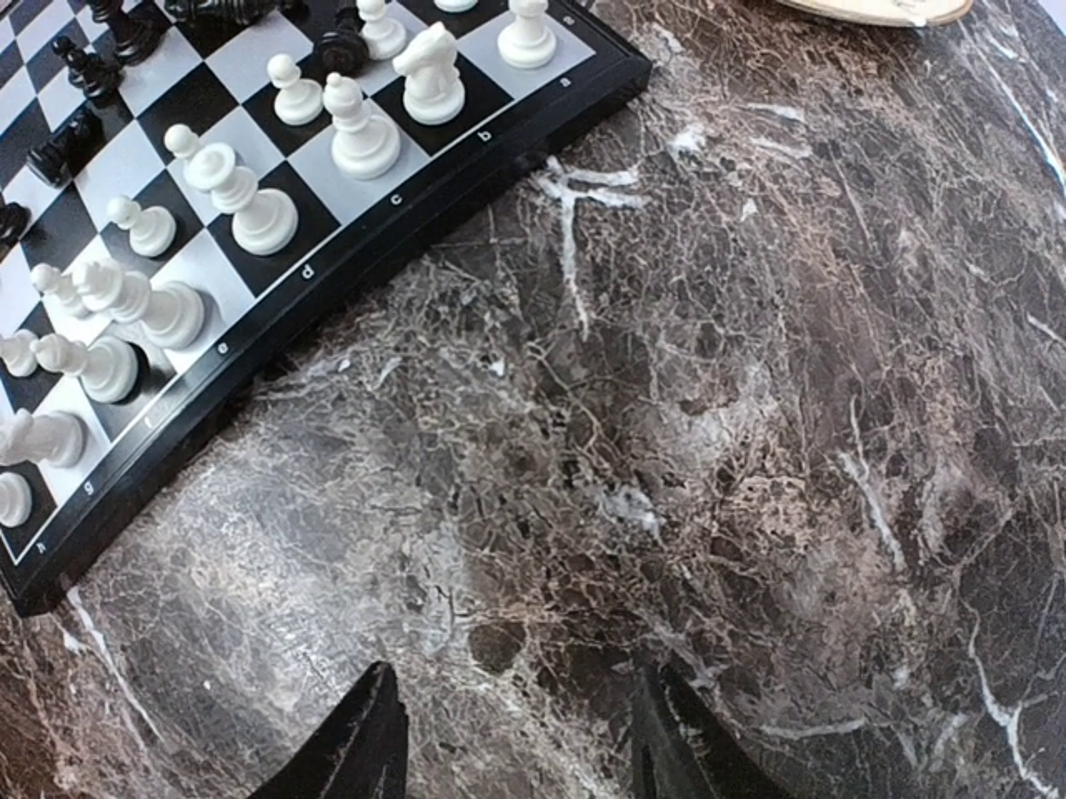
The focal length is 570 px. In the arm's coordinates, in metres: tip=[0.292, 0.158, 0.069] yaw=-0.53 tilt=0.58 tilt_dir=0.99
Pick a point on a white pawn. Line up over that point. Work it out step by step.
White pawn: at (297, 104)
Where the gripper would land: (513, 615)
Gap right in the image: about -0.064 m
Gap up in the image: about 0.148 m
Image right, in the arm's axes = (cos(yaw), sin(yaw)) = (cos(-0.53), sin(-0.53)) = (0.863, -0.506)
Image up, in the arm's axes = (-sin(yaw), cos(yaw)) = (0.506, 0.863)
Move = gap right * image right + gap up * image up = -0.064 * (0.863, -0.506) + 0.148 * (0.506, 0.863) = (0.020, 0.160) m
New position = tip + move = (0.292, 0.158) + (0.020, 0.160) = (0.312, 0.318) m
Length of the move = sqrt(0.020^2 + 0.160^2) = 0.161 m
Lined up before moving (within 0.02 m)? 0.161 >= 0.02, so no
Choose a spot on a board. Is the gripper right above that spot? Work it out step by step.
Board: at (363, 228)
Where the gripper would land: (513, 615)
Gap right in the image: about -0.041 m
Gap up in the image: about 0.106 m
Image right, in the arm's axes = (cos(yaw), sin(yaw)) = (cos(-0.53), sin(-0.53)) = (0.863, -0.506)
Image up, in the arm's axes = (-sin(yaw), cos(yaw)) = (0.506, 0.863)
Move = gap right * image right + gap up * image up = -0.041 * (0.863, -0.506) + 0.106 * (0.506, 0.863) = (0.018, 0.112) m
New position = tip + move = (0.292, 0.158) + (0.018, 0.112) = (0.310, 0.270) m
Length of the move = sqrt(0.018^2 + 0.112^2) = 0.113 m
Lined up (within 0.02 m)? 0.113 >= 0.02, so no
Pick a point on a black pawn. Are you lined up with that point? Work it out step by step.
Black pawn: at (139, 37)
Where the gripper would land: (513, 615)
Gap right in the image: about -0.137 m
Gap up in the image: about 0.193 m
Image right, in the arm's axes = (cos(yaw), sin(yaw)) = (cos(-0.53), sin(-0.53)) = (0.863, -0.506)
Image up, in the arm's axes = (-sin(yaw), cos(yaw)) = (0.506, 0.863)
Move = gap right * image right + gap up * image up = -0.137 * (0.863, -0.506) + 0.193 * (0.506, 0.863) = (-0.021, 0.236) m
New position = tip + move = (0.292, 0.158) + (-0.021, 0.236) = (0.271, 0.394) m
Length of the move = sqrt((-0.021)^2 + 0.236^2) = 0.237 m
Lined up (within 0.02 m)? 0.237 >= 0.02, so no
